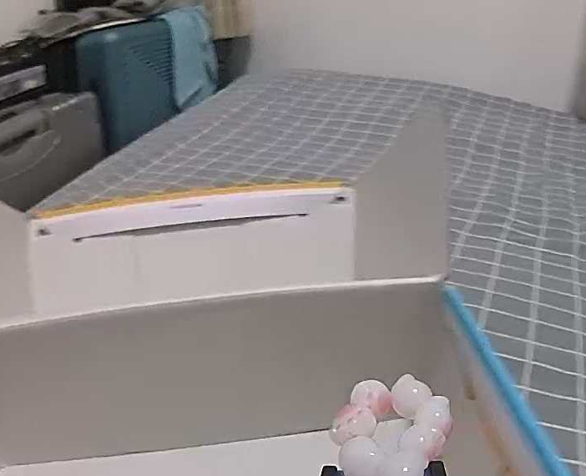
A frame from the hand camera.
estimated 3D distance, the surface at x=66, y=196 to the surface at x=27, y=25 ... 503 millimetres
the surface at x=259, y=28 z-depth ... 1316 millimetres
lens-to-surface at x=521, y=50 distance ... 1073 millimetres
